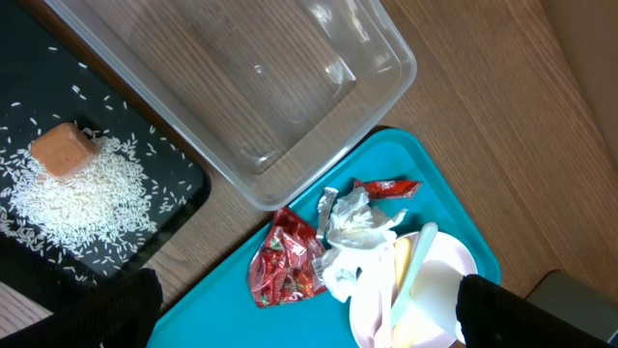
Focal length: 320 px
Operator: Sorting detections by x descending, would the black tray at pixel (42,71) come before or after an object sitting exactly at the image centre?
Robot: after
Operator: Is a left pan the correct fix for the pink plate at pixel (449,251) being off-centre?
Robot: no
